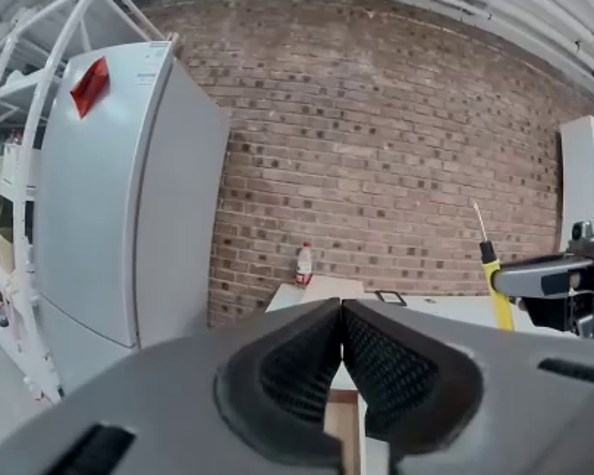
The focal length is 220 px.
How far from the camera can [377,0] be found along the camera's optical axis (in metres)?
0.826

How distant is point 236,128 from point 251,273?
73.4 cm

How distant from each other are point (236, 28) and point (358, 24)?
2.404 ft

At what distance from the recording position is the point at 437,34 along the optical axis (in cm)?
82.0

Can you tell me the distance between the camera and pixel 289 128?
1.009 m

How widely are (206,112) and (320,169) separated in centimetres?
56.4

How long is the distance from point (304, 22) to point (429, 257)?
1507mm

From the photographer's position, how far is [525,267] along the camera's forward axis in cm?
15.2

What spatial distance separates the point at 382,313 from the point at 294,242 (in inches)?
39.38

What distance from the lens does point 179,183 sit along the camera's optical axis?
2.327ft

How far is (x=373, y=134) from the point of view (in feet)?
3.181

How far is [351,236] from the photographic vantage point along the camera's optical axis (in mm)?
1055

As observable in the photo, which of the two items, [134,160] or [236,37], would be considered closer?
[134,160]

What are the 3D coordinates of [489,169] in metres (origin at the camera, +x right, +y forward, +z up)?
(1.080, 0.922, 0.347)

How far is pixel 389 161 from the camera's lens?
982mm

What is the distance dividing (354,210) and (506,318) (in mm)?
888

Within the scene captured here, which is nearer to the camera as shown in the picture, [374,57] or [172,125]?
[172,125]

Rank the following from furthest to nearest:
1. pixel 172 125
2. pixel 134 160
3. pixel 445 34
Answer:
pixel 445 34 → pixel 172 125 → pixel 134 160

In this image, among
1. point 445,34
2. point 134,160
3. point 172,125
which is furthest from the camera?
point 445,34

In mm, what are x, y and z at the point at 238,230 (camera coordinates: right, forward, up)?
(-290, 1106, 28)

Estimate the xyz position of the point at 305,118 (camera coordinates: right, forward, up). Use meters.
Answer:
(0.030, 0.993, 0.589)

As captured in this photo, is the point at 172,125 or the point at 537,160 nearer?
the point at 172,125

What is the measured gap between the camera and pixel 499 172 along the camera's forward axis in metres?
0.917
